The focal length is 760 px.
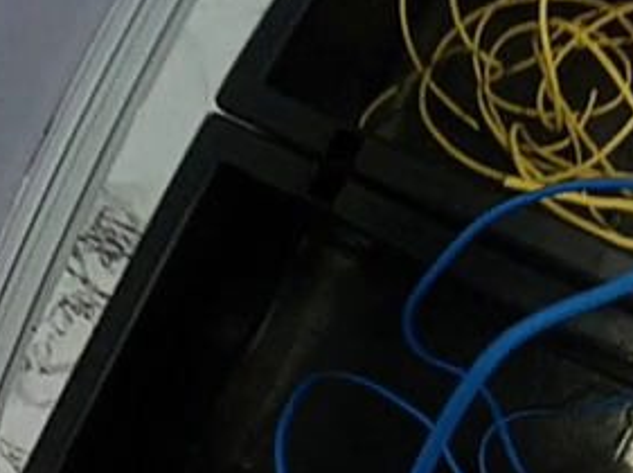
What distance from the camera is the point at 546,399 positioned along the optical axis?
0.217m

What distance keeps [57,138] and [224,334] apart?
0.503 ft

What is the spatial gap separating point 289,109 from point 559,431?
126 millimetres

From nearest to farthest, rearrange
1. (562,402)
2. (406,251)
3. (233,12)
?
1. (406,251)
2. (562,402)
3. (233,12)

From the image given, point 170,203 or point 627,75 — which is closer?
point 170,203

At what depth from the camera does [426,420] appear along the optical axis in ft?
0.733

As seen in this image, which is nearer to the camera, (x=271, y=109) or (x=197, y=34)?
(x=271, y=109)

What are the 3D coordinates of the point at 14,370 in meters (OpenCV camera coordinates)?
(-0.124, 0.057, 0.295)

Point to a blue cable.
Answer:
(613, 192)

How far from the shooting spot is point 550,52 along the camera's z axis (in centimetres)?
21.3

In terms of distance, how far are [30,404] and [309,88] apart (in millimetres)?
162

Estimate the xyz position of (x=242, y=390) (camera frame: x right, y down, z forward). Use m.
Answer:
(-0.024, 0.049, 0.240)

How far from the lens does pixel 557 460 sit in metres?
0.214

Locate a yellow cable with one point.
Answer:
[613, 77]

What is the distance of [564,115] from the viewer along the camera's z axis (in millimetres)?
216

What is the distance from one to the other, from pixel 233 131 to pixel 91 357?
63mm

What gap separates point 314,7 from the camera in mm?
176

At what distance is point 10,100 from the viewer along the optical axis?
30.7cm

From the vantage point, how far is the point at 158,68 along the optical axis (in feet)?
0.918
